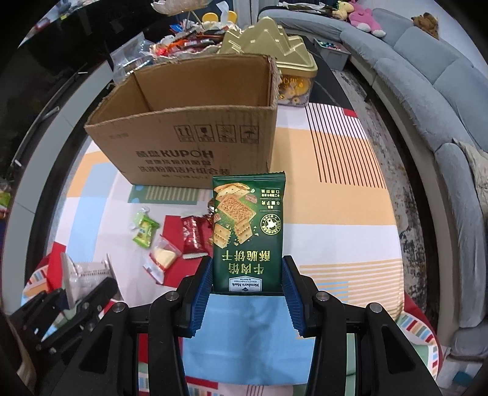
Is the gripper opening of 3cm wide enough to fit around the green cracker packet at pixel (248, 216)?
No.

quick one: in the image, would the green cracker packet at pixel (248, 216) go down or up to get to the cardboard box at pixel (187, 121)?
Up.

